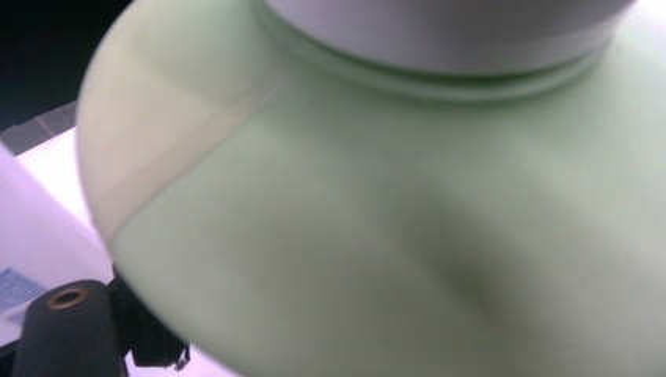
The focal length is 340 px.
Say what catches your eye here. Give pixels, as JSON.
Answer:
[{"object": "green shoulder", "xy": [377, 236]}]

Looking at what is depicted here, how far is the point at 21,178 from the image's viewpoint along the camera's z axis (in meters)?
0.344

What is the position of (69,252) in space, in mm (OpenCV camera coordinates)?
(-159, 39, 205)

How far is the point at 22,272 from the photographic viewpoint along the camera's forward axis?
18.5 centimetres

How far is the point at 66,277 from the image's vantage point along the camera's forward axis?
0.208m

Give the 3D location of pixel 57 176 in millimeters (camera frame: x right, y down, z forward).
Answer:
(-285, -12, 351)

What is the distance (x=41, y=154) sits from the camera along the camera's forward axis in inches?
14.45

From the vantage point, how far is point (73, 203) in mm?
334

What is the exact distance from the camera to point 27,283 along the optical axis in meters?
0.190

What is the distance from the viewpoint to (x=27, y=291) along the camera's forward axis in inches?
7.59

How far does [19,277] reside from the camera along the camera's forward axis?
0.606 feet
